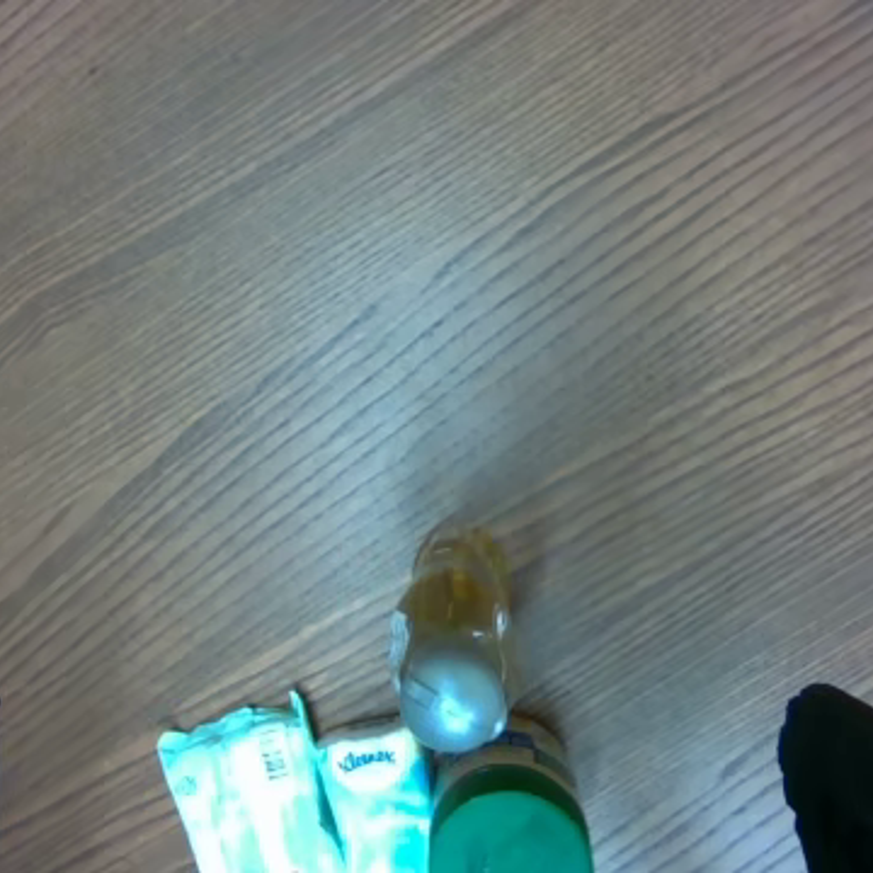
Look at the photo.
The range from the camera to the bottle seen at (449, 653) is 231mm.
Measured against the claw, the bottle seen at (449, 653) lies right.
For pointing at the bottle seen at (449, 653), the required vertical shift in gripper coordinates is down.
